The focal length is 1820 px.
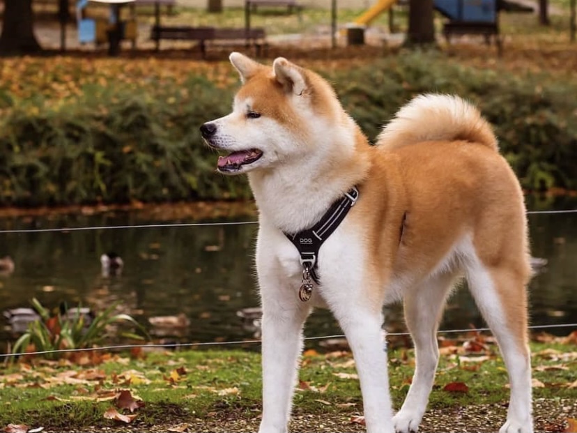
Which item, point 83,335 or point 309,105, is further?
point 83,335

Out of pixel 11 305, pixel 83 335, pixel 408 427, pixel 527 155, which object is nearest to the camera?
pixel 408 427

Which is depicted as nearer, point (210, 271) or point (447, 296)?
point (447, 296)

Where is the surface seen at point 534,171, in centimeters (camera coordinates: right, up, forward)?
(376, 68, 2773)

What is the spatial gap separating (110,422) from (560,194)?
63.3 ft

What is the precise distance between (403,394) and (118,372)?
262 centimetres

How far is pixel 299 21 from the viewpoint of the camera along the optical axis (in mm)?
48189

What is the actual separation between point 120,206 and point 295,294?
18.4 meters

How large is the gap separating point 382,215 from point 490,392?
2.83 meters

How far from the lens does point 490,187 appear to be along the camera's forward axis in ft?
27.5

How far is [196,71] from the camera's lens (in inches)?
1375

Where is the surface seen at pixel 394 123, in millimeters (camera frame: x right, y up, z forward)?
(529, 465, 9052)

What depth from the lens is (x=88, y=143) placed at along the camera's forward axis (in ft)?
84.5

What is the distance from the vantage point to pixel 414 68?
30020 mm

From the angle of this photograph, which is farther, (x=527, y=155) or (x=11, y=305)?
(x=527, y=155)

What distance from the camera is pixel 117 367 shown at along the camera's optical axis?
41.7 ft

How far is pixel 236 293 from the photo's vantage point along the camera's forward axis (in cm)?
1810

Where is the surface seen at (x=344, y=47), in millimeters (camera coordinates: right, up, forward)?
(1318, 3962, 42730)

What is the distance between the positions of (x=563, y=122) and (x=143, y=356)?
15112 millimetres

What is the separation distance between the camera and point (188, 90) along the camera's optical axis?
95.0ft

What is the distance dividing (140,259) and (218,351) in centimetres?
565

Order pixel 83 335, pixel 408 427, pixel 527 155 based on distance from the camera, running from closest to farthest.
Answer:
pixel 408 427
pixel 83 335
pixel 527 155

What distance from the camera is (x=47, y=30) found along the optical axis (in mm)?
45148
